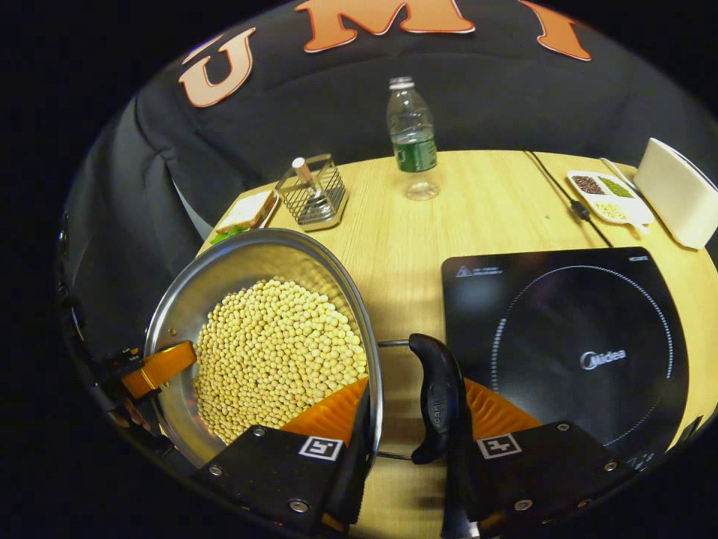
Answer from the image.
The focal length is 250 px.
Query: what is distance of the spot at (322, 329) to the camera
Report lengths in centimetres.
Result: Roughly 19.2 centimetres from the viewpoint.
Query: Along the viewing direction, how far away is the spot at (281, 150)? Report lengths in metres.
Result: Estimated at 0.467 metres.
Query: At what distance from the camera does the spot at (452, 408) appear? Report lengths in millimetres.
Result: The spot at (452, 408) sits about 86 millimetres away.
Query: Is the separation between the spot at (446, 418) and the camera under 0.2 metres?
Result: Yep.
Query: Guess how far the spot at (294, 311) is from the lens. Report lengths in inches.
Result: 8.3 inches, roughly.
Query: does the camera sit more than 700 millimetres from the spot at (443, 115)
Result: Nope.
